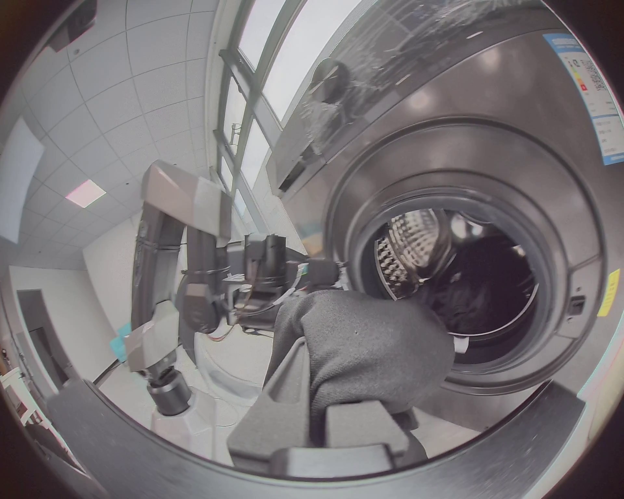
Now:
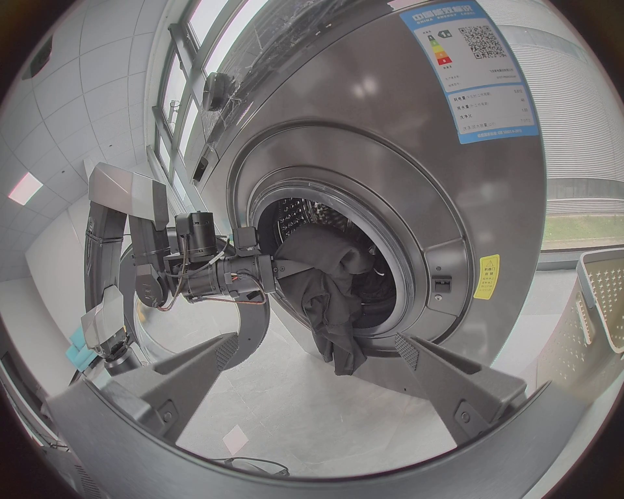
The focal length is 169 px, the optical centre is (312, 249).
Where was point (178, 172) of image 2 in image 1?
[241, 191]
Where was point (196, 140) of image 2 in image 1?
[290, 143]
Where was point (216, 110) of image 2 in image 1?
[333, 102]
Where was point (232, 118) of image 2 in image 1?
[359, 109]
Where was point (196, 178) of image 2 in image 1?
[282, 188]
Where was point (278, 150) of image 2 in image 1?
[424, 150]
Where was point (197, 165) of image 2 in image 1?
[289, 172]
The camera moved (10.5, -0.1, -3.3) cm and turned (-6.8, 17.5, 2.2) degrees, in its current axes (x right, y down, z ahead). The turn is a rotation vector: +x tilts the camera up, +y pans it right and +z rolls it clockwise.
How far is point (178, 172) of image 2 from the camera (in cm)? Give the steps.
Same point in image 1: (241, 191)
Lens distortion: too large to triangulate
Depth ≈ 190.2 cm
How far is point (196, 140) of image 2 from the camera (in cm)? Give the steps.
Same point in image 1: (290, 143)
Lens distortion: too large to triangulate
Depth ≈ 25.7 cm
